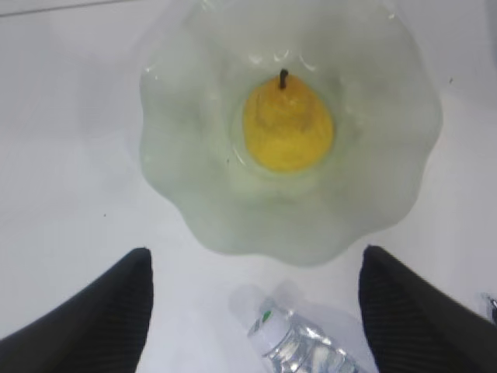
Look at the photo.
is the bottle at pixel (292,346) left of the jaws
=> no
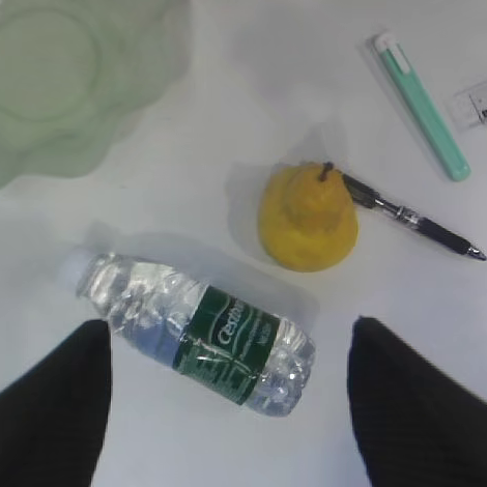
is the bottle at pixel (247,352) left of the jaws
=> no
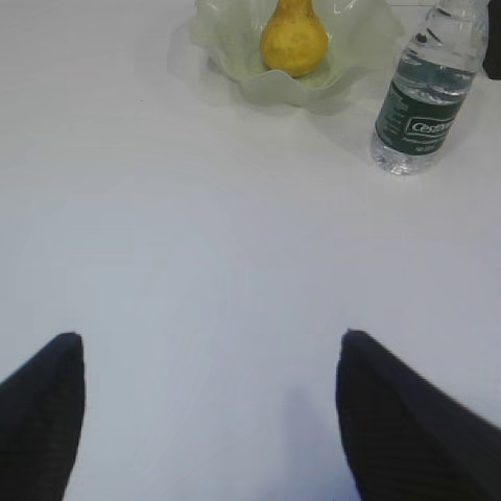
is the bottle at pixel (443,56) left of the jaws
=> no
